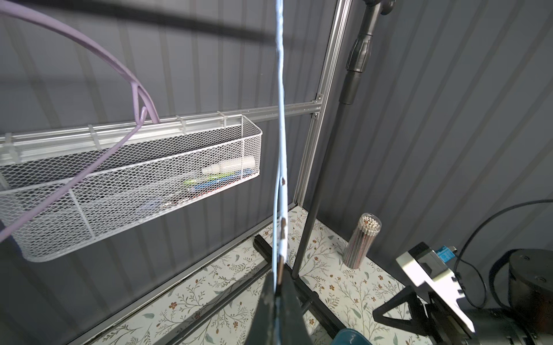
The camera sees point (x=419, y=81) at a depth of 53 cm.
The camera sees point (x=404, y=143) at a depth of 60 cm.
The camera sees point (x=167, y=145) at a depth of 40 cm.
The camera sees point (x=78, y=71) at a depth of 29 cm.
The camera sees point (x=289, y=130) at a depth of 72 cm.
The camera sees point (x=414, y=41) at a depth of 52 cm.
